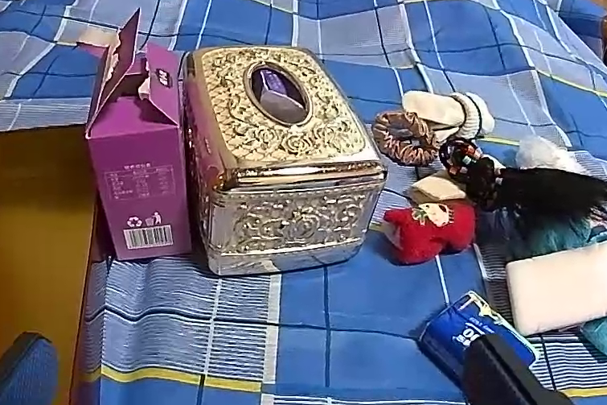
[request] Going by the photo, to move the ornate silver tissue box at pixel (283, 158) to where the scrunchie is, would you go right or left? Return JSON.
[reply] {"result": "right"}
[request] On screen, must the red plush toy move down or up to reach the scrunchie? Return JSON.
[reply] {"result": "up"}
[request] Where the ornate silver tissue box at pixel (283, 158) is the reference, is the purple carton at pixel (142, 174) right or left of it in the photo? Return JSON.
[reply] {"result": "left"}
[request] For a robot that picked up the black hair tuft, which way would it carry it to reach the scrunchie, left or right in the frame? Return JSON.
[reply] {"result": "left"}
[request] Work out the camera-relative left/right, up/down and forward/back move that takes the black hair tuft at pixel (552, 186) to the spot where the red plush toy at pixel (432, 232) is. Measure in centimeters. Positive means left and down and forward. Return JSON.
[reply] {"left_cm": 10.3, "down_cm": 3.5, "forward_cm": 1.7}
[request] Would you say the scrunchie is closer to the viewer than the purple carton at pixel (142, 174), or farther from the viewer? Return JSON.
[reply] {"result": "farther"}
